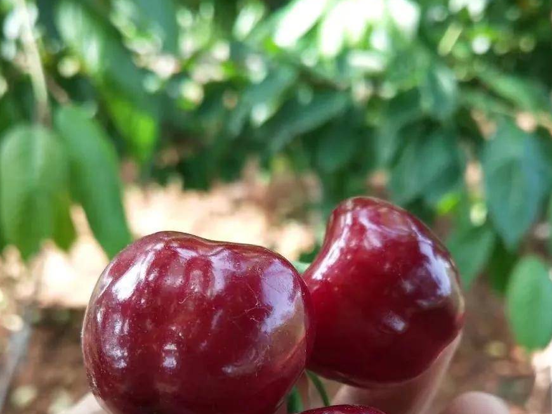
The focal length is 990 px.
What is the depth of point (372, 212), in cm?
14.4
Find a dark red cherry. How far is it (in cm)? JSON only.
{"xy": [195, 334], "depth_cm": 12.4}
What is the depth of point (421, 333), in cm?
14.2
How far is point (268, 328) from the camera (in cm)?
12.4
